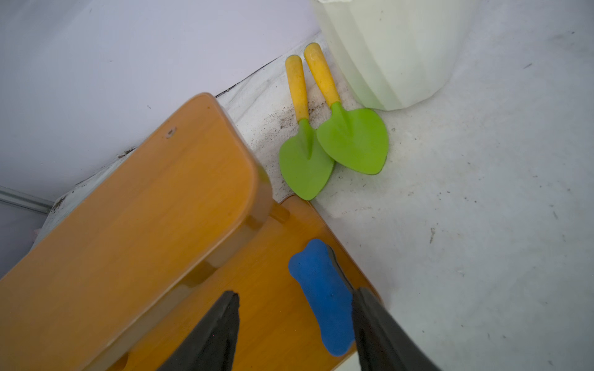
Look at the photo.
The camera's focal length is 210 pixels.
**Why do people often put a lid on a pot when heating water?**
A lid keeps the heat in so the water boils sooner.

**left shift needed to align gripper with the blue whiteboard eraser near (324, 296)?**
No

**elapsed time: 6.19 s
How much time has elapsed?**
The elapsed time is 6.19 seconds.

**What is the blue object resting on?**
The lower orange surface

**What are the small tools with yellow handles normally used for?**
Digging soil

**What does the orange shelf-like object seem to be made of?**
Smooth, shiny plastic

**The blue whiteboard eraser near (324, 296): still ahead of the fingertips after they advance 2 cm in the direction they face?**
Yes

